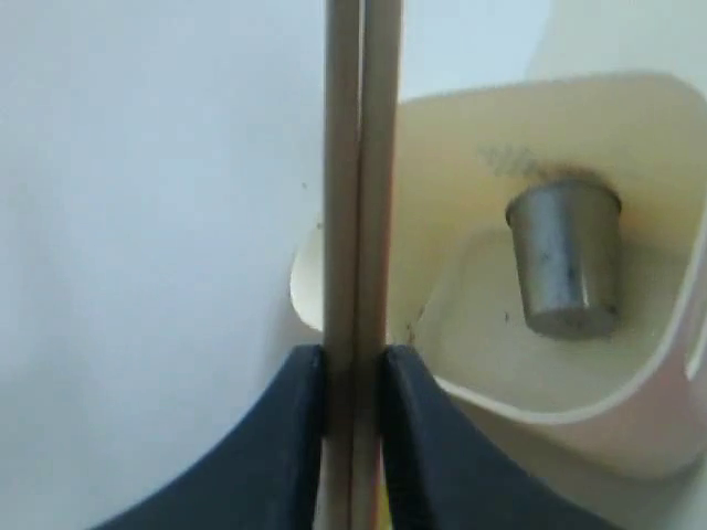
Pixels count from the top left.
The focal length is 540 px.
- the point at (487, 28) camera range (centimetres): 50
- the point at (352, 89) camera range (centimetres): 9
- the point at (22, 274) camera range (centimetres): 28
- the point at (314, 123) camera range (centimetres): 39
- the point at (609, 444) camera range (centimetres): 26
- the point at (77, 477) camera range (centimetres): 31
